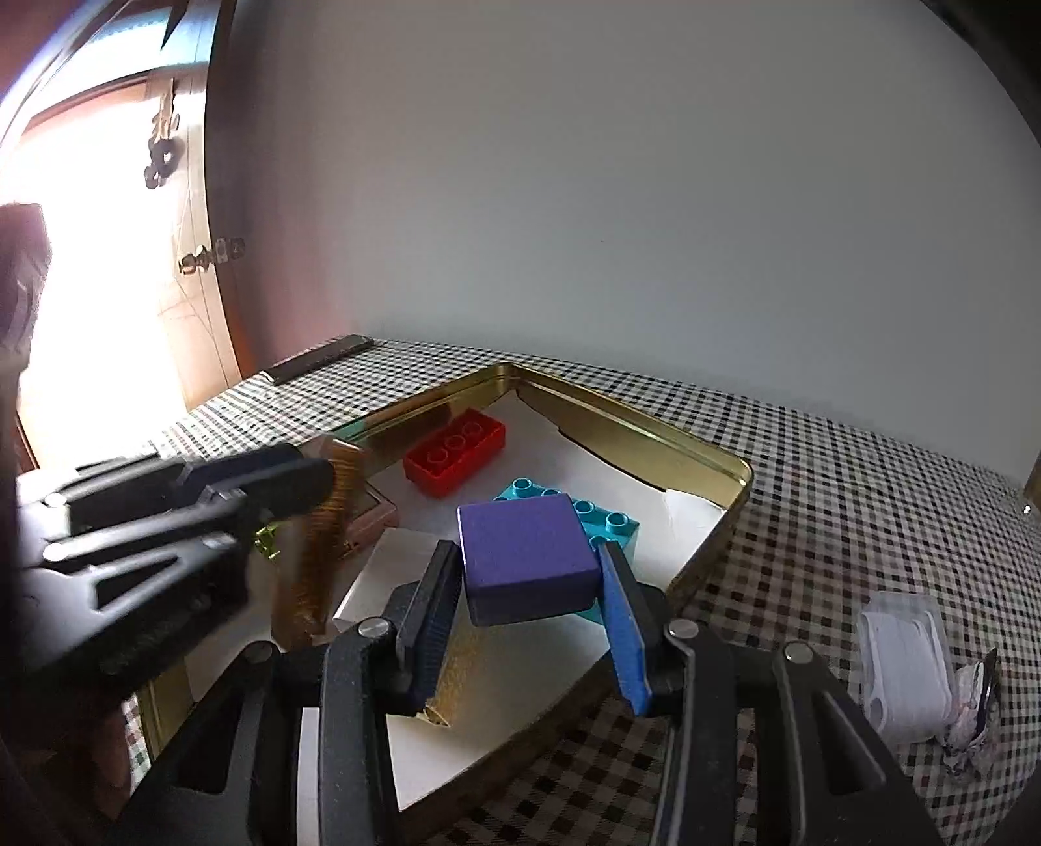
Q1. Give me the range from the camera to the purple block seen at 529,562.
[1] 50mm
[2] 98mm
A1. 2

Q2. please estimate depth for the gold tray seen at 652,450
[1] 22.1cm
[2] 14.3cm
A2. 1

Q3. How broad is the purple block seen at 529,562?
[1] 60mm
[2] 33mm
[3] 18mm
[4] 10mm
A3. 2

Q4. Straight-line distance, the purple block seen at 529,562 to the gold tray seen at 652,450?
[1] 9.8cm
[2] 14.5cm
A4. 2

